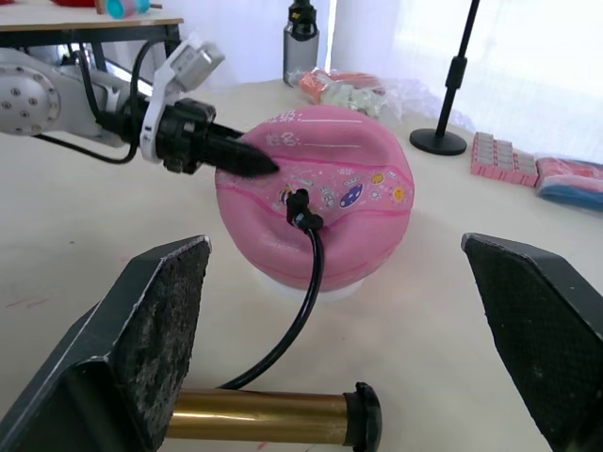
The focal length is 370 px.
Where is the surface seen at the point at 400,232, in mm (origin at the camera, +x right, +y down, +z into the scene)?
(79, 6, 299)

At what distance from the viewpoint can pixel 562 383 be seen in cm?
6.6

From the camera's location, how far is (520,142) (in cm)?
66.9

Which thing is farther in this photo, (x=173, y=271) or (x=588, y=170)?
(x=588, y=170)

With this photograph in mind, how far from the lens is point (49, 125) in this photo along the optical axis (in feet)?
1.00

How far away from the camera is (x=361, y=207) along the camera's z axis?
0.28 metres

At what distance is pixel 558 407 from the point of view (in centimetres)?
6.7

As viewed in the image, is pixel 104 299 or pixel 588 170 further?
pixel 588 170

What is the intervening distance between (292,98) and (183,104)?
0.55 metres

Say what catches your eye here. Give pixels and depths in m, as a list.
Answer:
- black fitting [297, 208]: 0.294 m

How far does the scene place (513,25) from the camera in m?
0.63

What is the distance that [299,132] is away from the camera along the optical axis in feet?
1.07

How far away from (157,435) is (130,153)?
31.7 centimetres

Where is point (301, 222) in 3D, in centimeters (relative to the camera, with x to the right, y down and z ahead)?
(0.0, -0.1, 28.9)

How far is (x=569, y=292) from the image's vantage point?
0.07 m

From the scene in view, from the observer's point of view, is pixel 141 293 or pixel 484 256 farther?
pixel 484 256

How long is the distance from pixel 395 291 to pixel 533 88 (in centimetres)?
51.1

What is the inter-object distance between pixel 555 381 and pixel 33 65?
368 mm
